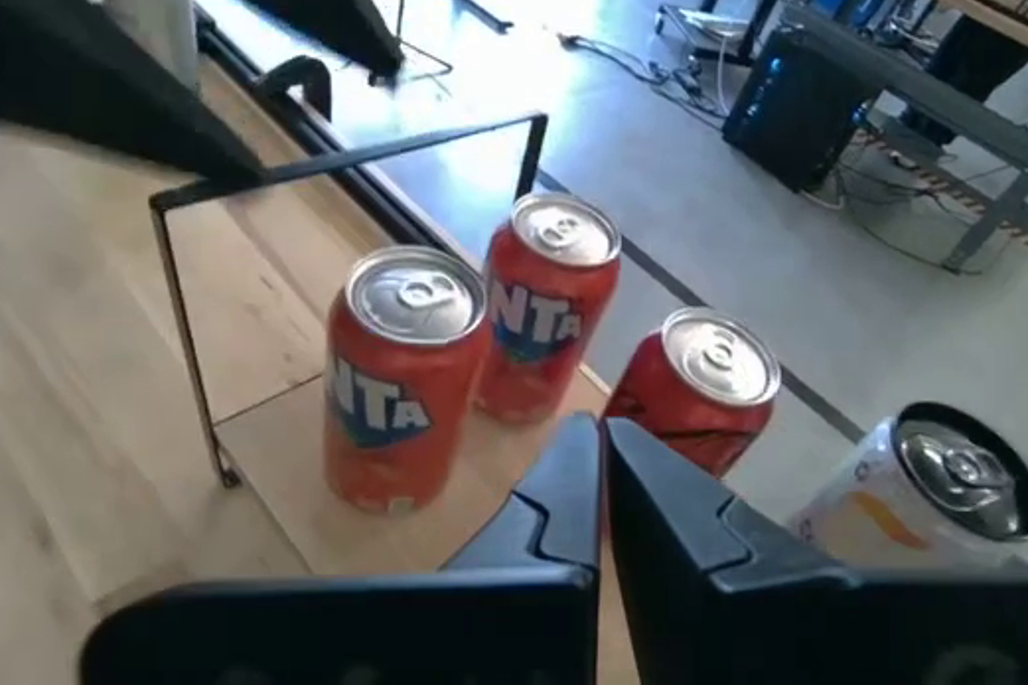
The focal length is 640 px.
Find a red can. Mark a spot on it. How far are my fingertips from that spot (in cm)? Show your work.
Where the fingertips would meet: at (616, 440), depth ≈ 10.9 cm
Red can: at (697, 387), depth ≈ 25.6 cm
Forward = object depth - fingertip depth = 25.6 - 10.9 = 14.7 cm
Right of the fingertips ≈ 4.7 cm
Down from the fingertips ≈ 0.4 cm
Total distance = √(forward² + right² + down²) = √(14.7² + 4.7² + 0.4²) = 15.4 cm
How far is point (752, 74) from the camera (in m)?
2.865
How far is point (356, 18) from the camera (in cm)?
19.7
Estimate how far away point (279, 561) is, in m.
0.331
